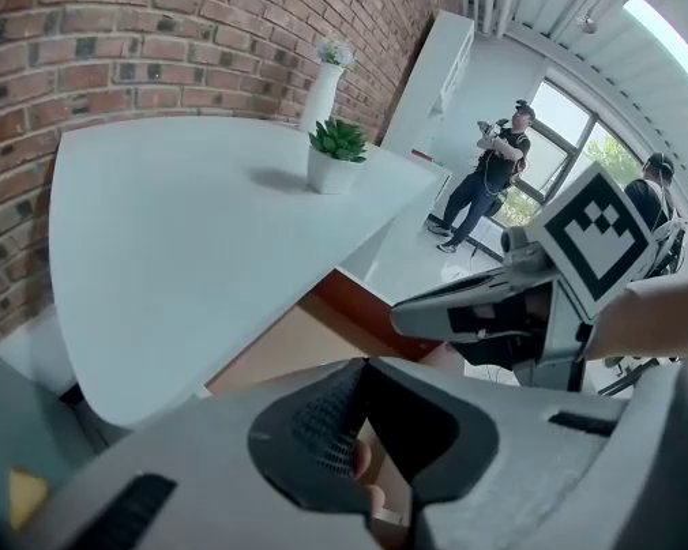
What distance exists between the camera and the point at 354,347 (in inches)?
15.55

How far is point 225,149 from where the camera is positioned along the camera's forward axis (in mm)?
267

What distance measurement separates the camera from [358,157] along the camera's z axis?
0.224 metres

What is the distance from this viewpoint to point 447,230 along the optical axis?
2.338 meters

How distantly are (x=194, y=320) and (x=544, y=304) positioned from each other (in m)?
0.197

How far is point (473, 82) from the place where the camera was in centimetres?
169.1

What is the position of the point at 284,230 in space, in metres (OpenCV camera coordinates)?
(-0.049, -0.035, 0.162)

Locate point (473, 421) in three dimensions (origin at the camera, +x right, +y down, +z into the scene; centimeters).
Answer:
(3.9, 4.7, 5.0)

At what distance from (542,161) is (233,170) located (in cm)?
364.7

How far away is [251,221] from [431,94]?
5.804 ft

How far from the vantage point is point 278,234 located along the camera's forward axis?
15.6 centimetres

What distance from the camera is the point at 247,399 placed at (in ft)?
0.231

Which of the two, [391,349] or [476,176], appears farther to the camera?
[476,176]

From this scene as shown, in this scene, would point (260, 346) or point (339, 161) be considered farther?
point (260, 346)

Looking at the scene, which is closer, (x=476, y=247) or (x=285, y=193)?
(x=285, y=193)

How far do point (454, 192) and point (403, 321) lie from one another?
2413 mm

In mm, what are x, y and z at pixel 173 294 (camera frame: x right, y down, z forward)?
(-88, 11, 92)

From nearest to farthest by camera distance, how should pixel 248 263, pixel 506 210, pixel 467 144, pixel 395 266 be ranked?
pixel 248 263
pixel 395 266
pixel 467 144
pixel 506 210

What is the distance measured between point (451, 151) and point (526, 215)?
4.906 feet

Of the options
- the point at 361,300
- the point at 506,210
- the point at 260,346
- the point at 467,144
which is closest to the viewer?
the point at 260,346

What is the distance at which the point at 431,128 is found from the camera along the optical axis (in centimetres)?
172.8

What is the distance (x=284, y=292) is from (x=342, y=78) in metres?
1.145

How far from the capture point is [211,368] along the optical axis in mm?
80
